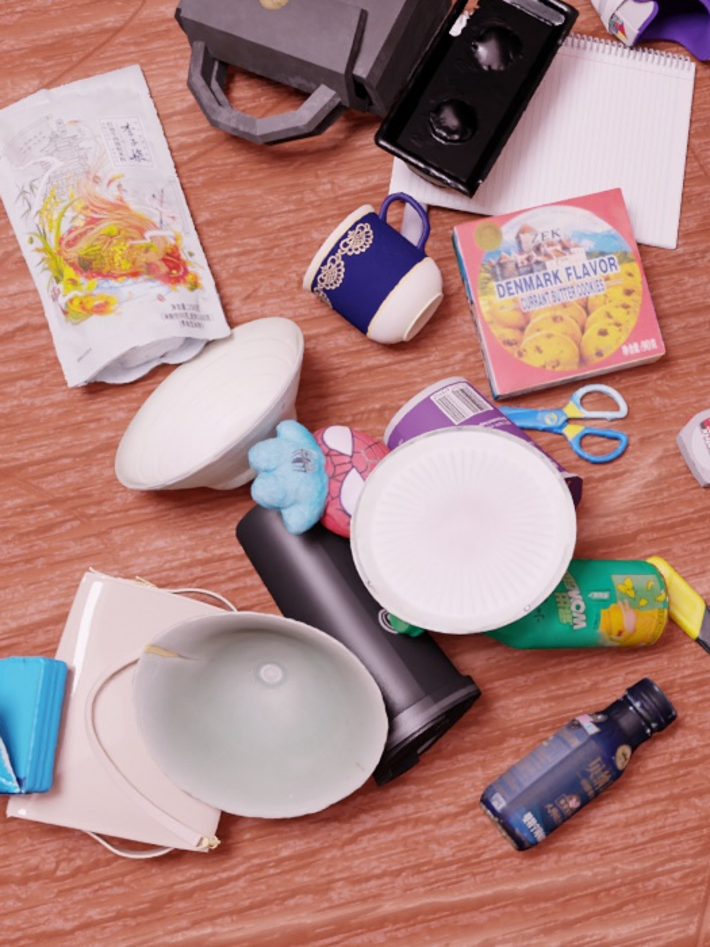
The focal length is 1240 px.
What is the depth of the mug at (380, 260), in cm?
98.9
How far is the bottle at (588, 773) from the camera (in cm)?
93.2
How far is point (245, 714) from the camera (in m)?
0.831
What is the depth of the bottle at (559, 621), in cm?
91.4
